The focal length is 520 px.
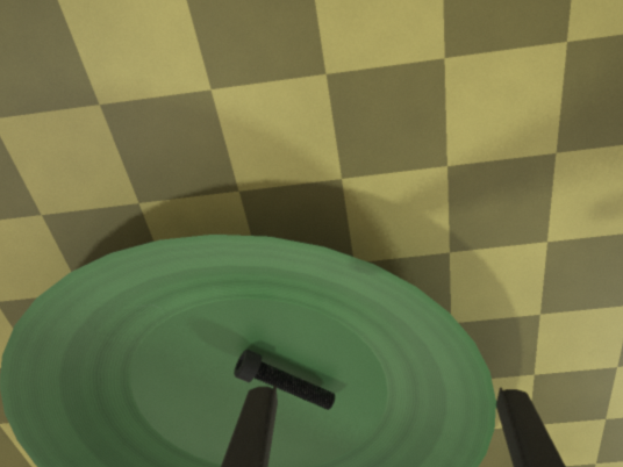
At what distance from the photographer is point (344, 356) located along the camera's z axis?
0.223m

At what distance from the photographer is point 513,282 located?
20.3cm

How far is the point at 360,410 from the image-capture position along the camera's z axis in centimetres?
24.2

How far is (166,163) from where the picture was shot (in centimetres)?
18.2

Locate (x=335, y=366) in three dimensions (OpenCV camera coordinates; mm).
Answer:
(11, 58, 227)

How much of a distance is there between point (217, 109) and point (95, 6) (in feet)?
0.144

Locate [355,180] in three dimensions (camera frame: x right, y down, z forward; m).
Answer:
(0.015, -0.018, 0.182)

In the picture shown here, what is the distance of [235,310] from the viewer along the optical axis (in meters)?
0.212

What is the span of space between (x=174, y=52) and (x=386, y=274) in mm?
96

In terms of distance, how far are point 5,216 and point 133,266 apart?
2.22 inches

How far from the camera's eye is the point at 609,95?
0.528 ft

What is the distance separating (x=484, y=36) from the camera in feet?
0.503

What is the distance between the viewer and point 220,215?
0.192m
